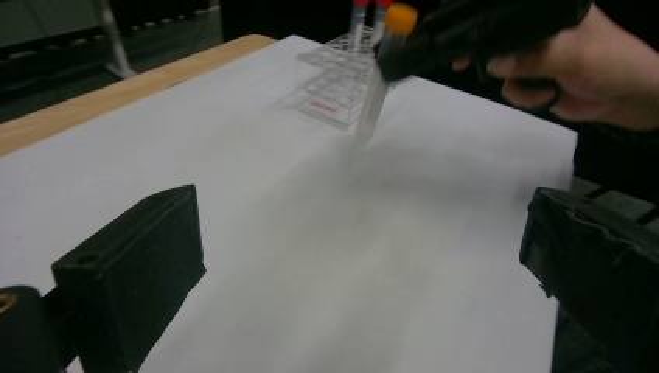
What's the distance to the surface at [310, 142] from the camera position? Its depth is about 15.7 inches.
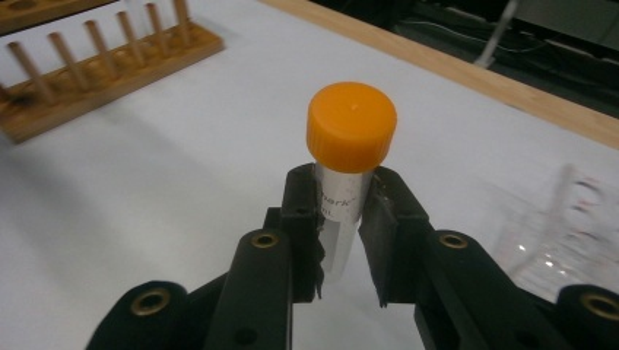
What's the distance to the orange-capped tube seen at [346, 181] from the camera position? Its depth is about 3.1 inches.
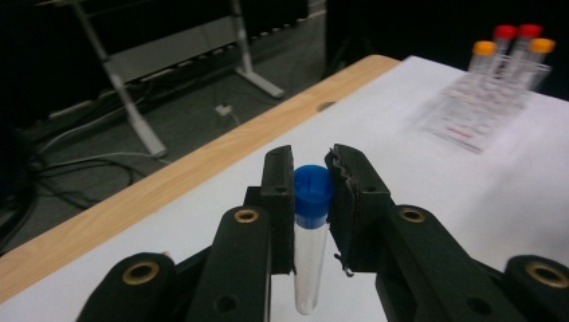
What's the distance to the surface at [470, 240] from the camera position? Its depth is about 12.5 inches.
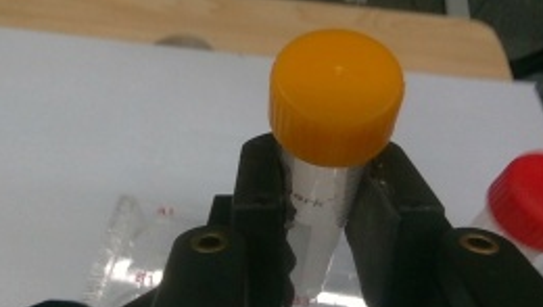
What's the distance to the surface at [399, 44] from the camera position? Its depth is about 13.9 inches.
